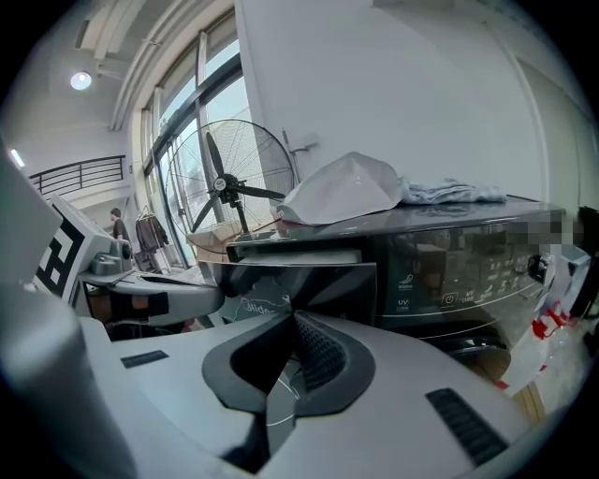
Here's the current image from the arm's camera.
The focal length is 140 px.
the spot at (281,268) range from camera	11.0 cm
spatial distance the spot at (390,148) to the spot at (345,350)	89.7 cm
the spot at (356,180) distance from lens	17.2 cm
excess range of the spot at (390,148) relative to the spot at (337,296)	48.7 cm
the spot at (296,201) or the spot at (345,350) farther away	the spot at (296,201)
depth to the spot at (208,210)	70.4 cm
